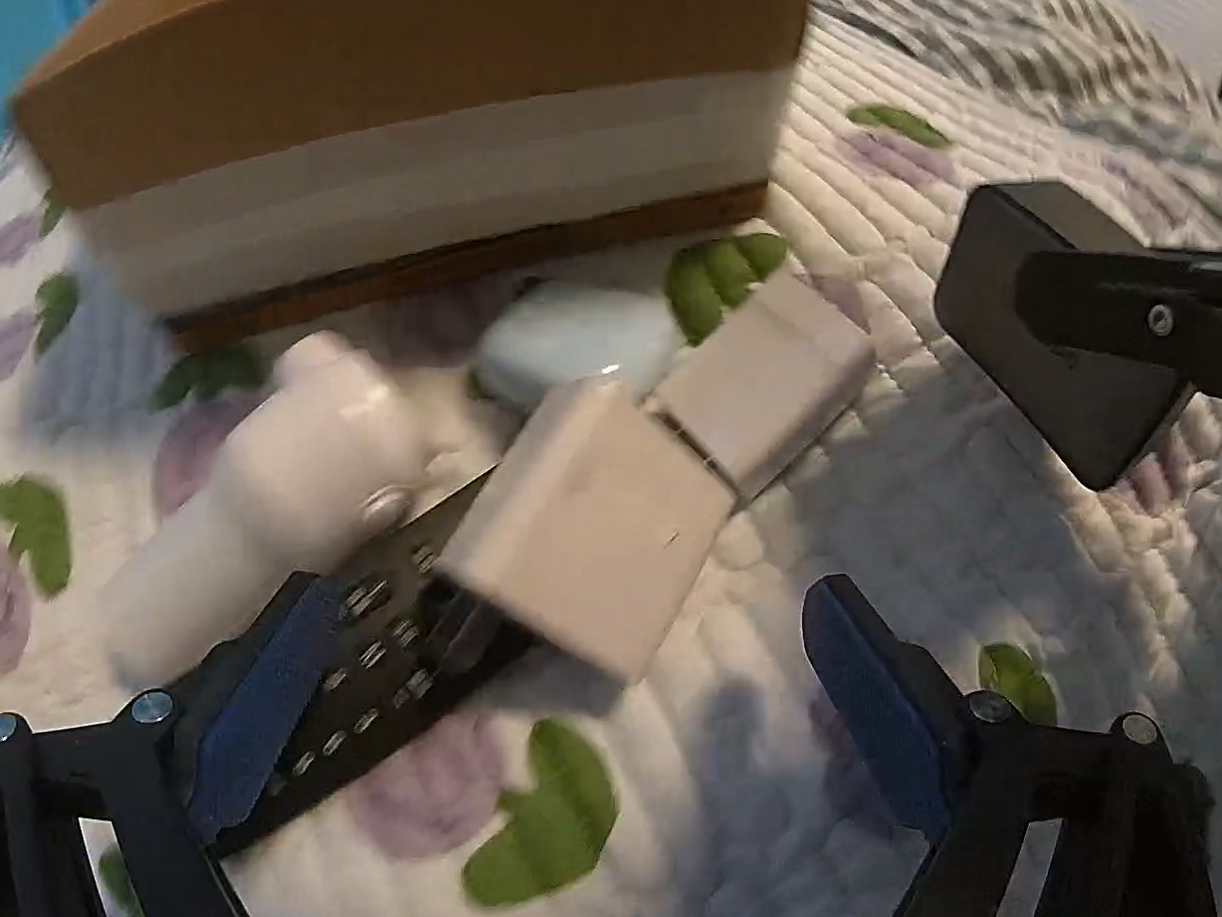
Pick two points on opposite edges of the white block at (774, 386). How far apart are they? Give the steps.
True size ≈ 4.0 cm
Endpoints: (717, 328), (821, 433)
Size in the image = √((821 - 717)² + (433 - 328)²) = 148 px
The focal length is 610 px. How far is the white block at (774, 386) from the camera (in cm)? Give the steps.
Distance from the camera = focal length × true size / size in the image = 610 × 4.0 / 148 = 16.5 cm
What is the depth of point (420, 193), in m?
0.15
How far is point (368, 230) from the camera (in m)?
0.16
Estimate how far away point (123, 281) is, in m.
0.14
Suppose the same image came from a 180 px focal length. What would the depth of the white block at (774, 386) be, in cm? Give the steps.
Distance from the camera = focal length × true size / size in the image = 180 × 4.0 / 148 = 4.9 cm
